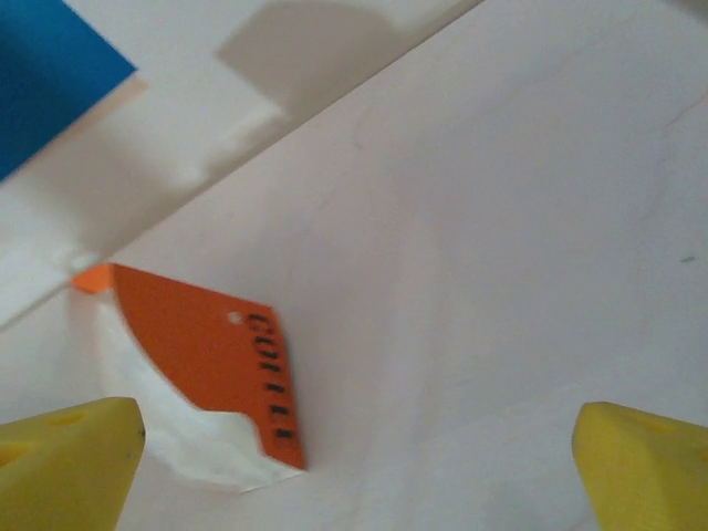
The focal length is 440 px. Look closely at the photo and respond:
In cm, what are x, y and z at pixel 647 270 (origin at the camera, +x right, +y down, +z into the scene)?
(16.3, 0.3, 23.7)

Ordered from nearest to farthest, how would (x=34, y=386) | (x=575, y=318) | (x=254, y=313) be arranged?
(x=575, y=318) < (x=254, y=313) < (x=34, y=386)

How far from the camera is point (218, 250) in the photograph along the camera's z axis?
0.422 m

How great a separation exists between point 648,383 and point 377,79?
1.122ft

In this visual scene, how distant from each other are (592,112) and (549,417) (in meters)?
0.207

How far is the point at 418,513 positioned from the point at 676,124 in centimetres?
27.8

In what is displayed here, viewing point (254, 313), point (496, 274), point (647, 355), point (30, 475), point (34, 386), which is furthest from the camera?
point (34, 386)

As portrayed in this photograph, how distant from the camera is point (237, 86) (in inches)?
16.84

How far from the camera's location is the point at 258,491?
0.289 meters

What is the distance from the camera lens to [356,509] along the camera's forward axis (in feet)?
0.831

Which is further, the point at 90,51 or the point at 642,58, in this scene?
the point at 90,51

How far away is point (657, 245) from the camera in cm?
24.0

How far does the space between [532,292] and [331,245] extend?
0.160m

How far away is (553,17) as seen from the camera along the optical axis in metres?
0.352

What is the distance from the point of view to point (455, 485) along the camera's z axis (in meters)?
0.234

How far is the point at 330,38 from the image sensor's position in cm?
41.8

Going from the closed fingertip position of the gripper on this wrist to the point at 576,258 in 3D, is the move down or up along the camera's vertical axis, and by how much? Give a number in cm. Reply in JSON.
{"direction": "up", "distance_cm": 3.8}

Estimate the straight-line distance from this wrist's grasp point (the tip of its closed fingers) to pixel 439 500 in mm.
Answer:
176

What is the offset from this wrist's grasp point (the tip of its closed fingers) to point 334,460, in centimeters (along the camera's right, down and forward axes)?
(-1.2, 8.9, 17.9)

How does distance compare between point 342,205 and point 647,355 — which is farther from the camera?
point 342,205

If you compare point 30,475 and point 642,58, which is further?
point 642,58

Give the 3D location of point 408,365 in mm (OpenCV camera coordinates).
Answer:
(36, 64, 278)

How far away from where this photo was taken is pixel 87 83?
38.5 cm

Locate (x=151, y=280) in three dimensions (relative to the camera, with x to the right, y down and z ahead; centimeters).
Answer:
(-12.2, 0.9, 26.4)

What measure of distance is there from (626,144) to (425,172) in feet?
0.446

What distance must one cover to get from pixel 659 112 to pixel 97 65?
0.438 m

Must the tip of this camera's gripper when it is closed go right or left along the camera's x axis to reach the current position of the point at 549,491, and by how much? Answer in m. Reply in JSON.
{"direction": "right", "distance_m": 0.096}
